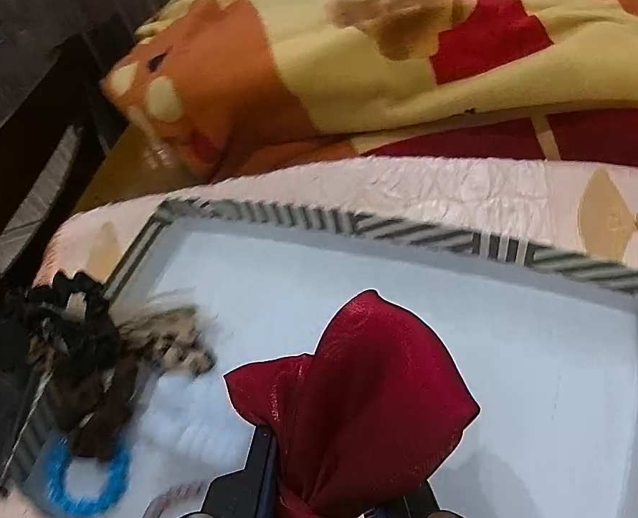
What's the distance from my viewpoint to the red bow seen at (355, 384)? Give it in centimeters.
~8.4 cm

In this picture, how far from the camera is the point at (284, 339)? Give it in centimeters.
~24.7 cm

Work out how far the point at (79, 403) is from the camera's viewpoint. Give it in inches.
~8.4 in

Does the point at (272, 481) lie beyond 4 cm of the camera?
yep

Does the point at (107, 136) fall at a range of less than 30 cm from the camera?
nope

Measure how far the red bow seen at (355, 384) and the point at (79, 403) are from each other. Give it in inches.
~7.9 in

